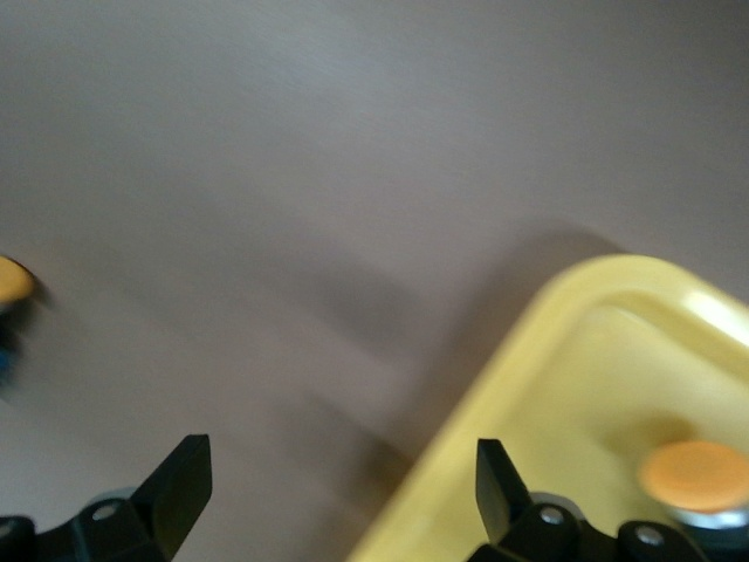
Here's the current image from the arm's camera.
- Check the distance from my fingertips to the yellow tray at (623, 362). (Unit: millimeters)
- Approximately 128 mm
